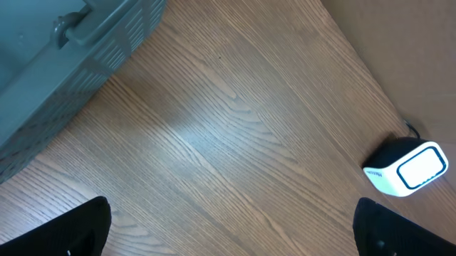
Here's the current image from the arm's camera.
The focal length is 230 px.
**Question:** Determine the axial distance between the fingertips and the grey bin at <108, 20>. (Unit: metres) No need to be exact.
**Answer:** 0.05

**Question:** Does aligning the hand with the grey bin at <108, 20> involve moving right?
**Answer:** no

